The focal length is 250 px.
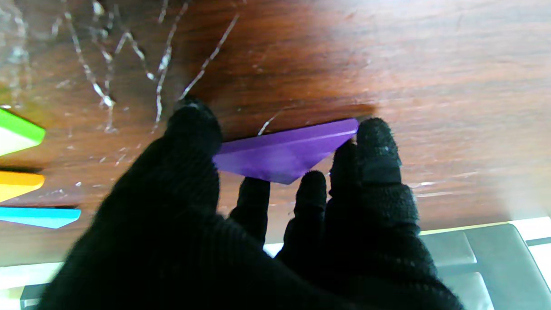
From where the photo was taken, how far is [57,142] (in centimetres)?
13.1

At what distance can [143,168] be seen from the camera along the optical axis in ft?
0.26

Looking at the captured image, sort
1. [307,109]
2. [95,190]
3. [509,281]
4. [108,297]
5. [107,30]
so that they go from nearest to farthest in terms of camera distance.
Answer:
[108,297] < [107,30] < [307,109] < [95,190] < [509,281]

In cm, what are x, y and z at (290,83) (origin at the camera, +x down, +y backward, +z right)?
(-3.1, -10.6, 0.7)

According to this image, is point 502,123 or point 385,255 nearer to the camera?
point 385,255

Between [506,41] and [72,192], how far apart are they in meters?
0.27

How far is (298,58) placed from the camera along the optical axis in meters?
0.09

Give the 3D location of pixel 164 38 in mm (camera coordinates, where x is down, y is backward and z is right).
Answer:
(-39, -83, -37)

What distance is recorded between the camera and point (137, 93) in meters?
0.10

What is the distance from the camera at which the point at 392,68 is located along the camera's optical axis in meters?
0.10

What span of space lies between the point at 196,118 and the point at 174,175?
28 mm

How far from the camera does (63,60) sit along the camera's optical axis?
0.09 metres

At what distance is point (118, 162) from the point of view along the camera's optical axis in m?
0.15

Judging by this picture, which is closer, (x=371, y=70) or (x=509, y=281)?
(x=371, y=70)

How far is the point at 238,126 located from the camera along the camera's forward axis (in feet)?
0.42

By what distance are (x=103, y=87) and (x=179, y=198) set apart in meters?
0.07

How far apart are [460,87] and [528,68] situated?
1.11 inches

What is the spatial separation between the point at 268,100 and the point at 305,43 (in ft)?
0.11

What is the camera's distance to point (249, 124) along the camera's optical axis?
128 millimetres

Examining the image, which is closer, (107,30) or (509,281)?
(107,30)

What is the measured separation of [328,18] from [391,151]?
0.06 meters

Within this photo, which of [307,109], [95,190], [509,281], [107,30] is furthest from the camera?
[509,281]

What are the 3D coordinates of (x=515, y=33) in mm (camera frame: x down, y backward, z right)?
(-46, -90, 91)
